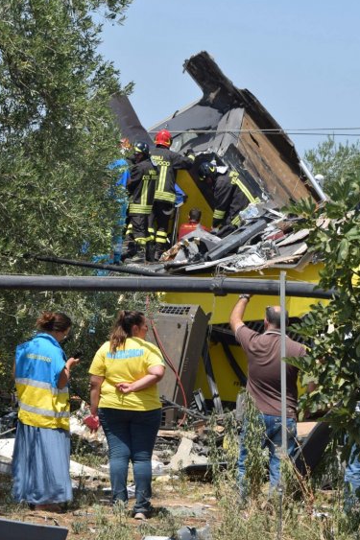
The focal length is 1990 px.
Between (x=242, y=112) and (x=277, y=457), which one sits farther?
(x=242, y=112)

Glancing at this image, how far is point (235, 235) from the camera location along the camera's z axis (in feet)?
89.8

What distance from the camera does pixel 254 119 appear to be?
32.0 meters

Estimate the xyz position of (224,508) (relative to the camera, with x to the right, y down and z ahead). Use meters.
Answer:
(0.29, 1.54, 12.87)

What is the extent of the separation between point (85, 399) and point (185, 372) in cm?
436

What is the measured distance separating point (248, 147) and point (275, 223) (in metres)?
4.84

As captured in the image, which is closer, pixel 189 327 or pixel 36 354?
pixel 36 354

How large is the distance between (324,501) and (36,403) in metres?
3.27

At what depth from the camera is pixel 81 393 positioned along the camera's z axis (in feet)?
64.7

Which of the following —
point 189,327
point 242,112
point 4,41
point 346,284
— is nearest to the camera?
point 346,284

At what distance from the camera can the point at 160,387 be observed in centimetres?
2385

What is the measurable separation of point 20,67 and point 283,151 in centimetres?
1813

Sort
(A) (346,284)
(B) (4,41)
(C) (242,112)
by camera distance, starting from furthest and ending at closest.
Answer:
(C) (242,112) → (B) (4,41) → (A) (346,284)

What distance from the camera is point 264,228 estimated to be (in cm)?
2725

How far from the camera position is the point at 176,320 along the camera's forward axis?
24356 millimetres

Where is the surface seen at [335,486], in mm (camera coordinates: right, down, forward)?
(1069, 1492, 13700)

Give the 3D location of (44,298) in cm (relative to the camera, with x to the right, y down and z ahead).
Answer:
(-116, 25, 1705)

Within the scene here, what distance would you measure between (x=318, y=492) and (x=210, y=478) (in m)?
6.05

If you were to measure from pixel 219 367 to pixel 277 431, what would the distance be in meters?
10.8

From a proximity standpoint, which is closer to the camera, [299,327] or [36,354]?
[299,327]

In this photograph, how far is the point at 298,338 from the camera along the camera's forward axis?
24455 millimetres

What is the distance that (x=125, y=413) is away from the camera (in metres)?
15.6

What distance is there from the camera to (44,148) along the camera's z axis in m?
15.9
